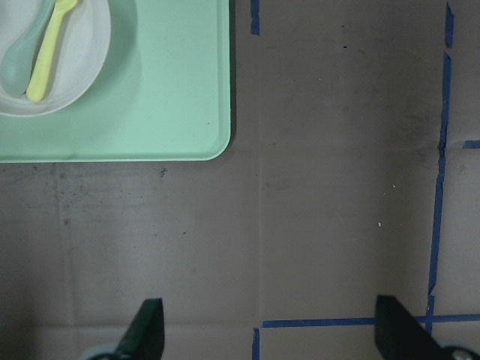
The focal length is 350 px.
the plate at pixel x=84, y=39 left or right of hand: Left.
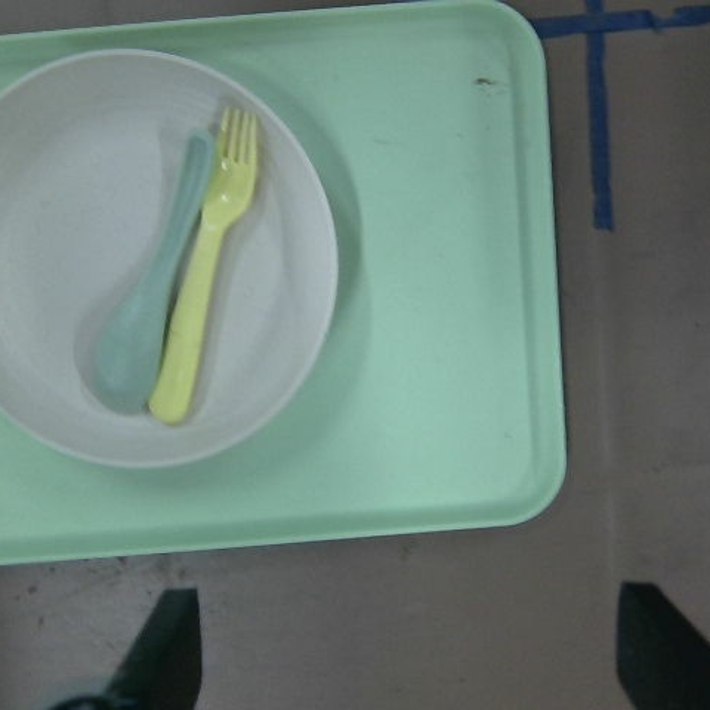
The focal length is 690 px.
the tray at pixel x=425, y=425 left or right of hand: Right.
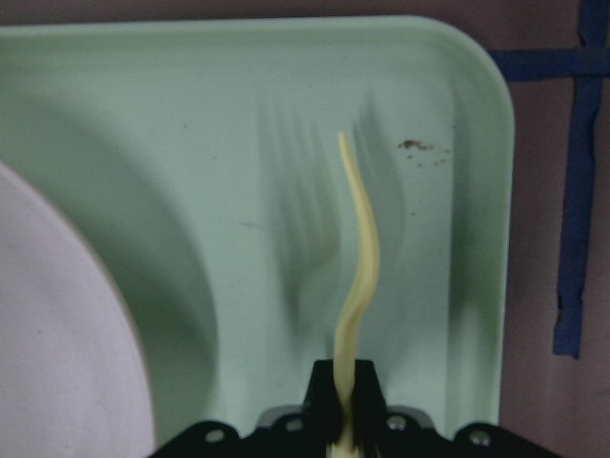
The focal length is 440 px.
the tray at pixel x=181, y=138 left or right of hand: Left.
